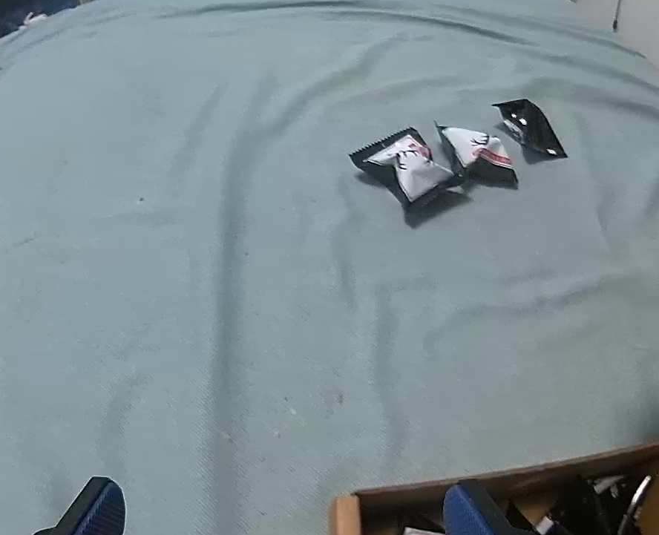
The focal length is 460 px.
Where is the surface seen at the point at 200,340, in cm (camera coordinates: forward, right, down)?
(24.7, -7.2, 4.0)

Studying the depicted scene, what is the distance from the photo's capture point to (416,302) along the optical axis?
10.42 inches

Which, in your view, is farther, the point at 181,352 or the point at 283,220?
the point at 283,220

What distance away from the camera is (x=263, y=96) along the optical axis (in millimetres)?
404

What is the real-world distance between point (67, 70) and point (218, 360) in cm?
51.0

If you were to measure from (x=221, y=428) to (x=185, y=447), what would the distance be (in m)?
0.021

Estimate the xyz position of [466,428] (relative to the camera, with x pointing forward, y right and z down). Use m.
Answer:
(0.218, 0.072, 0.080)

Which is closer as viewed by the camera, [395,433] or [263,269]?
[395,433]

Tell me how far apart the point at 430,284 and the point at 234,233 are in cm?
12.8

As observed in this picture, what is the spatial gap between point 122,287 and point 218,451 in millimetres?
128

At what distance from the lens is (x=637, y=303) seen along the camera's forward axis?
0.267 m

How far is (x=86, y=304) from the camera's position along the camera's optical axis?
0.264 metres

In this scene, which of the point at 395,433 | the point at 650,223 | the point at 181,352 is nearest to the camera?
the point at 395,433

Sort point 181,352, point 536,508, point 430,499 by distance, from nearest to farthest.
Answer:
1. point 430,499
2. point 536,508
3. point 181,352

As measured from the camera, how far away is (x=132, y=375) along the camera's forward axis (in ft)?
0.765

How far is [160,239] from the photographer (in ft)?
0.970

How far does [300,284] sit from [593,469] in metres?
0.187

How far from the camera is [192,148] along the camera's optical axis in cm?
35.8

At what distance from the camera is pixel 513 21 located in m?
0.558

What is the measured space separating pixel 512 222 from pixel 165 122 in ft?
0.995

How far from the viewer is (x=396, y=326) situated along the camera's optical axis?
0.255 m

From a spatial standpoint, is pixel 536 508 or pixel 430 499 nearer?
pixel 430 499

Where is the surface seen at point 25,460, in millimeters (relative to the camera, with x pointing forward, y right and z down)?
(198, -170, 101)
